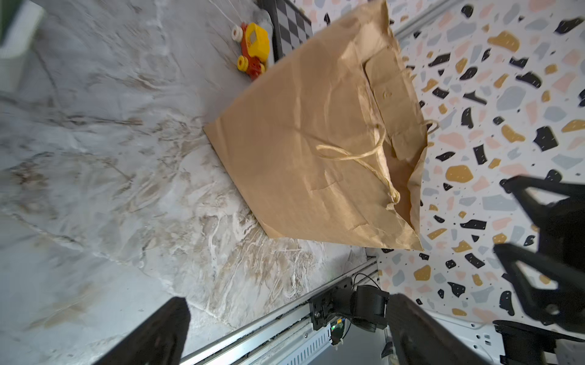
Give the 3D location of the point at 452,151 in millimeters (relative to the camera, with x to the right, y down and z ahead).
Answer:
(514, -113, 644)

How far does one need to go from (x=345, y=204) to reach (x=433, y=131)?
61.9 centimetres

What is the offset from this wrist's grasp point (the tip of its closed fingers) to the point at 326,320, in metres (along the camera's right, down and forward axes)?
(0.094, 0.258, 0.422)

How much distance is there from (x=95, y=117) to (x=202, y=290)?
27.5 centimetres

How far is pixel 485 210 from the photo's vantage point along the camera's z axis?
0.59 m

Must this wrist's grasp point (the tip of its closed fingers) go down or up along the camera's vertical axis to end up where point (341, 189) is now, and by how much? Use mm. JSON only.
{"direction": "up", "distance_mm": 50}

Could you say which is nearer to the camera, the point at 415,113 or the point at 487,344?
the point at 415,113

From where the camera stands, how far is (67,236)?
0.778 feet

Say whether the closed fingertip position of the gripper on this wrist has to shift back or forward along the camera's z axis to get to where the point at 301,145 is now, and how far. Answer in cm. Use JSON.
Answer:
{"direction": "forward", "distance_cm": 15.3}

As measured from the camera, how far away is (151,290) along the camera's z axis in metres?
0.28

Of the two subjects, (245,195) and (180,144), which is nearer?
(180,144)

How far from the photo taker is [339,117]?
20.9 centimetres

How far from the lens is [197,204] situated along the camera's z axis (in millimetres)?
346

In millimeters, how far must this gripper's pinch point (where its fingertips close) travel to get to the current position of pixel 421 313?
53

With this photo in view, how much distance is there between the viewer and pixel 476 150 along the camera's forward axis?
60.7 cm

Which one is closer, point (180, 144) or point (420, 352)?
point (420, 352)

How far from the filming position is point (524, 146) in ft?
1.78

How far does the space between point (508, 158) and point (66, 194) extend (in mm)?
927

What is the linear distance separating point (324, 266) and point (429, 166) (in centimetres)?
47.7

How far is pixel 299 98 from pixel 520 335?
22.03 inches

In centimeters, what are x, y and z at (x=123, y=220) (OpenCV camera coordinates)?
(-22.2, 3.8, 27.5)

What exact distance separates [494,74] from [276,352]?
878 millimetres

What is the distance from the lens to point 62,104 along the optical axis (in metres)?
0.25

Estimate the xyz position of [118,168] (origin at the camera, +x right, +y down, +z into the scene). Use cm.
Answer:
(-23.2, -2.8, 28.0)

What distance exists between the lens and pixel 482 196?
0.60 meters

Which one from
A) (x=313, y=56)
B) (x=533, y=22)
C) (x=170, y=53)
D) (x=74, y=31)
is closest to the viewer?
(x=313, y=56)

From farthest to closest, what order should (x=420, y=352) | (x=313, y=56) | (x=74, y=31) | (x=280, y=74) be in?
1. (x=74, y=31)
2. (x=280, y=74)
3. (x=313, y=56)
4. (x=420, y=352)
